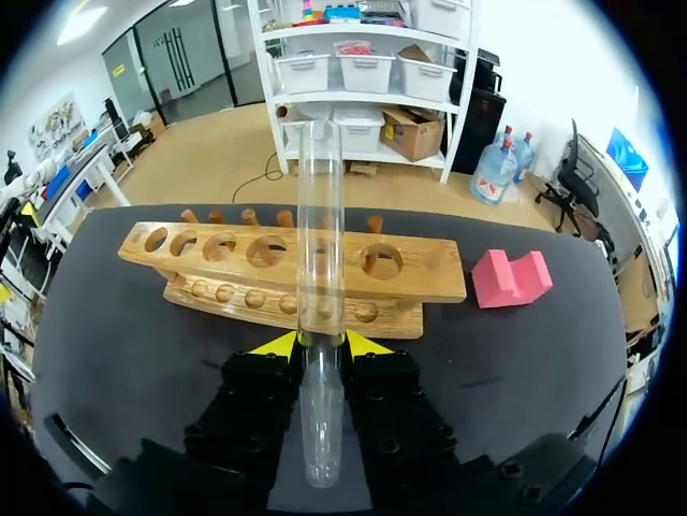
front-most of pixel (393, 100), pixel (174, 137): pixel (393, 100)
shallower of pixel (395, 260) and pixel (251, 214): pixel (395, 260)
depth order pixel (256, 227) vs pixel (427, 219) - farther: pixel (427, 219)
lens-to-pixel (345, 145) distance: 132cm
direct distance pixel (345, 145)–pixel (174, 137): 270cm
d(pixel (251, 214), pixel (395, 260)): 10cm
